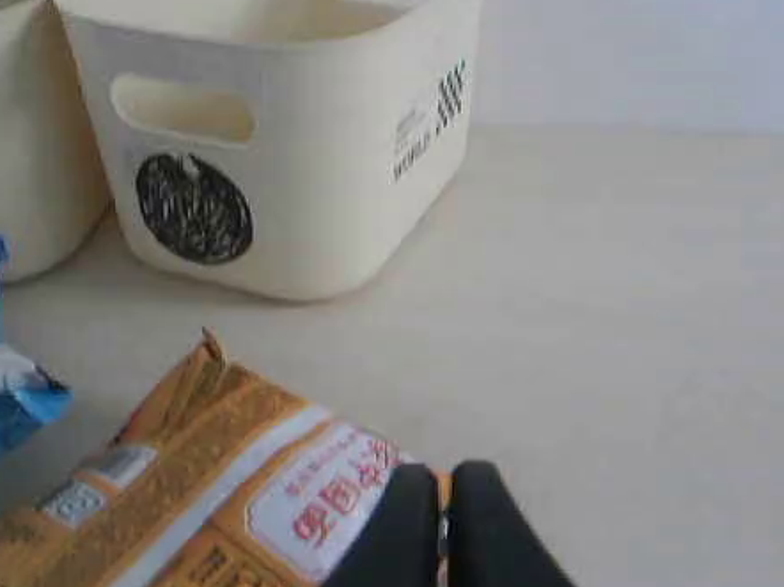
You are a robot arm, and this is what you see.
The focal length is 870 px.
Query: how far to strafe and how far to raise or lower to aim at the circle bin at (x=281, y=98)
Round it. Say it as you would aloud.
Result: Seven centimetres left / one centimetre up.
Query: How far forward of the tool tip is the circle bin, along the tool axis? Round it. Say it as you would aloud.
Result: Thirty centimetres.
